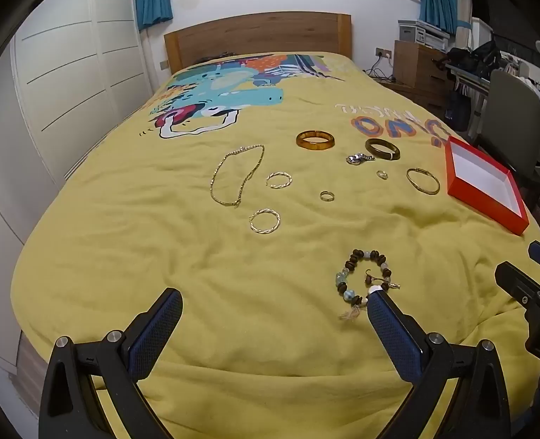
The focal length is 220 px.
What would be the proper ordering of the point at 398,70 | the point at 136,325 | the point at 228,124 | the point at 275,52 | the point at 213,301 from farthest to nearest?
the point at 398,70, the point at 275,52, the point at 228,124, the point at 213,301, the point at 136,325

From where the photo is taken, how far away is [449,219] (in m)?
0.251

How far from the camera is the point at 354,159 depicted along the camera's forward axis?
355 millimetres

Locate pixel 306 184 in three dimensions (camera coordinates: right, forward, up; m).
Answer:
(0.055, 0.320, 0.052)

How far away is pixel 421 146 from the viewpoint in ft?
1.286

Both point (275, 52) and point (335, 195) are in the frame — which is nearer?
point (335, 195)

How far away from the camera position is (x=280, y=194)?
31.2 centimetres

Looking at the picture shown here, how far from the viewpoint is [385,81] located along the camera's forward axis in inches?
52.73

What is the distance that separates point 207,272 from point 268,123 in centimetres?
38.8

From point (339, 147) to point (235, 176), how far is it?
0.670ft

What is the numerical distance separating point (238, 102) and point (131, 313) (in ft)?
2.219

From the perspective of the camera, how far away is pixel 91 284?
0.766 ft

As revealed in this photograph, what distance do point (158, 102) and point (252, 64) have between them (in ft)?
2.256

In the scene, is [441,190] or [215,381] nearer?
[215,381]

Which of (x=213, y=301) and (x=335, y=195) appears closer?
(x=213, y=301)

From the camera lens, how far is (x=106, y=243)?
0.286m

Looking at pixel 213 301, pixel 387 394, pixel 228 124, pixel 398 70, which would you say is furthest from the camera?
pixel 398 70

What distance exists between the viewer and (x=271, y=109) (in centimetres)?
55.3

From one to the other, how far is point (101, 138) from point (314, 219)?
1.476m

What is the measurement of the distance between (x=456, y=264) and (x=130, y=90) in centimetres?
207.5

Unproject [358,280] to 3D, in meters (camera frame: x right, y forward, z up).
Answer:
(0.093, 0.208, -0.064)

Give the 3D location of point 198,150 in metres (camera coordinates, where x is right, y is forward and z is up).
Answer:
(-0.152, 0.432, 0.148)

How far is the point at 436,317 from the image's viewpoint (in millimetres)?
163
